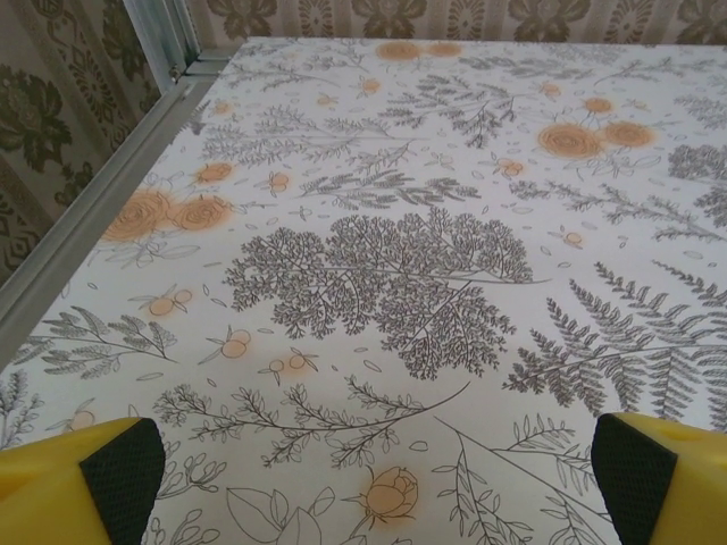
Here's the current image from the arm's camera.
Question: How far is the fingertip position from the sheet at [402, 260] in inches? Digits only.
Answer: 5.8

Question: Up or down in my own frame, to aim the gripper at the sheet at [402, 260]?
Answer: down

